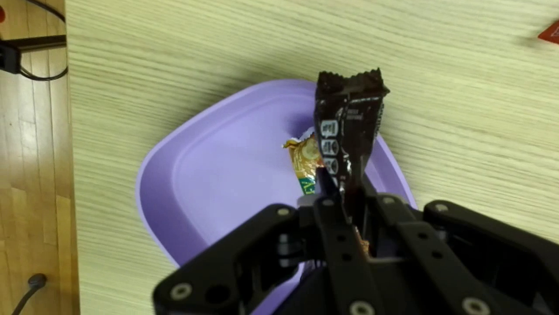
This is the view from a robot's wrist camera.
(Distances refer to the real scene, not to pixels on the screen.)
Q1. What is the Euclidean distance between pixel (179, 134) and pixel (19, 282)?
A1. My estimate is 178.5 centimeters.

Q2. Hey, which is nearer the camera, pixel (67, 202) or the squarish purple plate at (227, 175)?
A2. The squarish purple plate at (227, 175) is nearer.

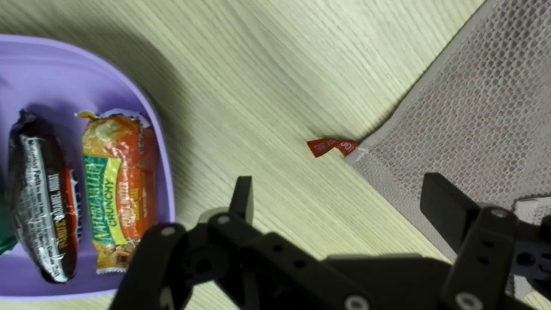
Q3. What is the Euclidean distance between pixel (468, 178) and the purple plate at (56, 64)?
A3. My estimate is 31.1 centimeters.

Q4. Hey, which is nearer the camera, the grey-brown towel at (486, 86) or the purple plate at (56, 64)?
A4. The purple plate is nearer.

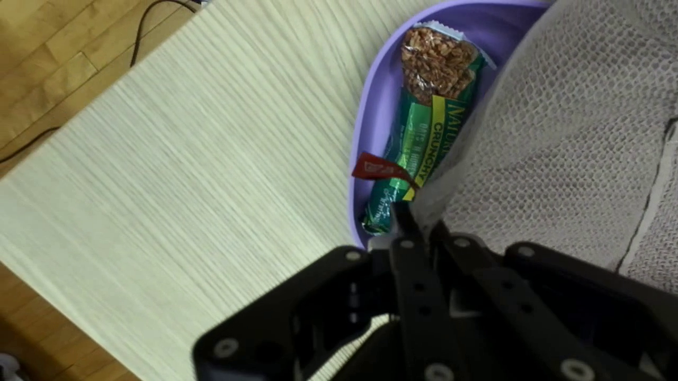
Q5. What is the Euclidean distance between the shallow purple plastic bowl at (381, 111) and the pale wood-grain table at (211, 158)?
A5. My estimate is 11.7 centimeters.

Q6. Hey, which is nearer the camera, the pale wood-grain table at (211, 158) or pixel (65, 320)?
A6. The pale wood-grain table at (211, 158) is nearer.

